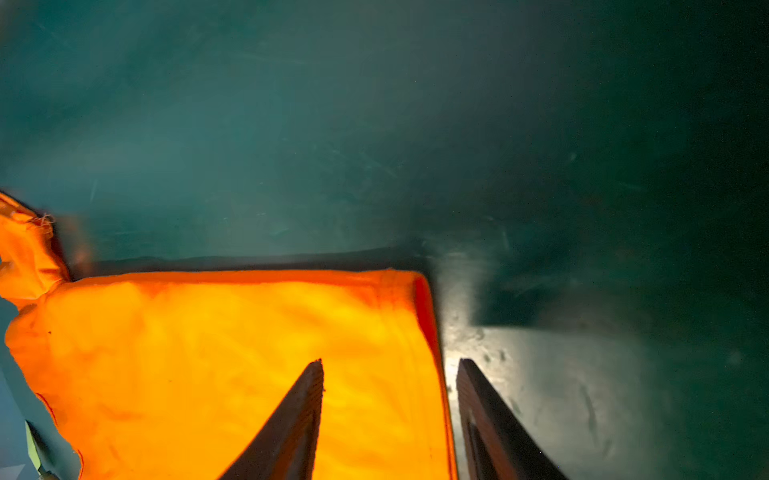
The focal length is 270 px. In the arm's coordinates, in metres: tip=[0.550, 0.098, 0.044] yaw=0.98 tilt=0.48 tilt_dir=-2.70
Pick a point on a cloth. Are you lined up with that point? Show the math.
Cloth: pixel (161, 362)
Going straight down, the gripper lands at: (403, 342)
Error right in the image ≈ -0.198 m
Error up in the image ≈ -0.073 m
Image right, in the arm's axes = (cos(yaw), sin(yaw)) = (cos(0.98), sin(0.98)) = (0.557, 0.830)
Image up, in the arm's axes = (-sin(yaw), cos(yaw)) = (-0.830, 0.557)
Move = error right × image right + error up × image up = -0.198 × (0.557, 0.830) + (-0.073) × (-0.830, 0.557) = (-0.050, -0.205) m
New position = tip + move = (0.550, 0.098) + (-0.050, -0.205) = (0.500, -0.107) m
Length of the move = √((-0.050)² + (-0.205)²) = 0.211 m
Lined up (within 0.02 m)? 0.211 ≥ 0.02, so no
